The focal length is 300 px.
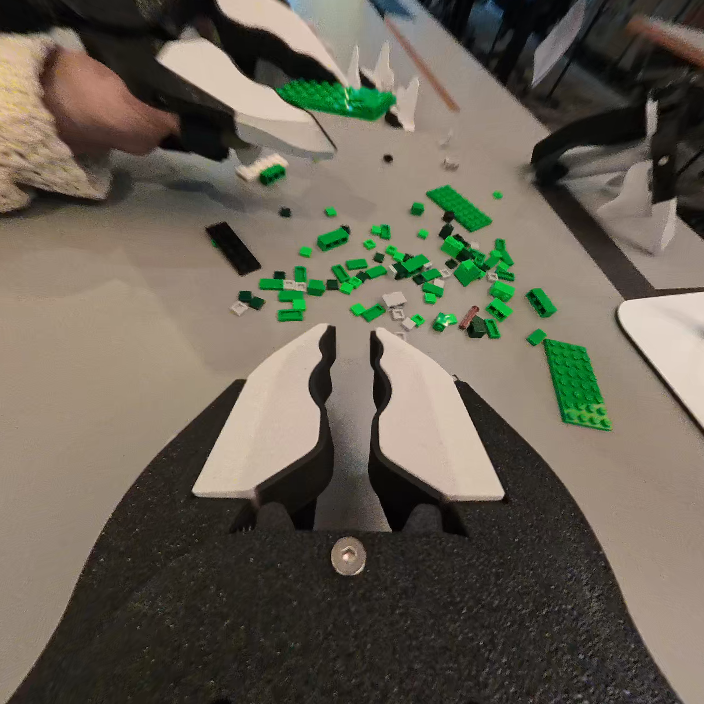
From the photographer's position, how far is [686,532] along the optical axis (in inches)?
6.61

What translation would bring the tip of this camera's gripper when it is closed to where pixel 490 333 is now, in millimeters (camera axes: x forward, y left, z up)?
(73, -101, 4)

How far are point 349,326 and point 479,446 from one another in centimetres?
13.8

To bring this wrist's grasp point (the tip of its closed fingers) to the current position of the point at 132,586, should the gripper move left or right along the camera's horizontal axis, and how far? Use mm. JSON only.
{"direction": "left", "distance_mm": 36}

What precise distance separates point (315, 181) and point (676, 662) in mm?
383

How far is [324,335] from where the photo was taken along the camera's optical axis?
0.118 m

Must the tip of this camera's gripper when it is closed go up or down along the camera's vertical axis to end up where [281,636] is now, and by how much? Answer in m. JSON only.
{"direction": "down", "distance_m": 0.049}

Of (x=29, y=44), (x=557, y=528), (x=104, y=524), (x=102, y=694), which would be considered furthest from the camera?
(x=29, y=44)

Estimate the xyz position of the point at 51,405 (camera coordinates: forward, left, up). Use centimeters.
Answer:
(14.6, 14.9, -2.6)

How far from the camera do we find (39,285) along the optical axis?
177 millimetres

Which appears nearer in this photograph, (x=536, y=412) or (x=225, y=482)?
(x=225, y=482)

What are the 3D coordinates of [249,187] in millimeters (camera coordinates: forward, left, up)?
(259, 90, 145)

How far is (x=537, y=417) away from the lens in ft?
0.622

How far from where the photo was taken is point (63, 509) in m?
0.127

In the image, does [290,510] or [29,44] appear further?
[29,44]

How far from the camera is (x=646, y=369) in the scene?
228 millimetres

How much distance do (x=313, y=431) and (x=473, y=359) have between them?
6.30 inches

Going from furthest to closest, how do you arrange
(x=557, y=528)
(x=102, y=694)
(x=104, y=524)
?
(x=104, y=524)
(x=557, y=528)
(x=102, y=694)

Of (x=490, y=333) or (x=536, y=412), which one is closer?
(x=536, y=412)

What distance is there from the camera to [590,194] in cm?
36.1

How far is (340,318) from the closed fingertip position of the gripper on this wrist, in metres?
0.062

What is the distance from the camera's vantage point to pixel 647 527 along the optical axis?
166mm

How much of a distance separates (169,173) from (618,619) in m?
0.343

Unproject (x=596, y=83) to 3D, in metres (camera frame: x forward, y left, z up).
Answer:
(3.447, -2.856, 3.135)

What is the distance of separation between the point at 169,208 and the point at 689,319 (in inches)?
17.62

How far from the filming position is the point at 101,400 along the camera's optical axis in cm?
15.1

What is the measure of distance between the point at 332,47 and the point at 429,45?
273mm
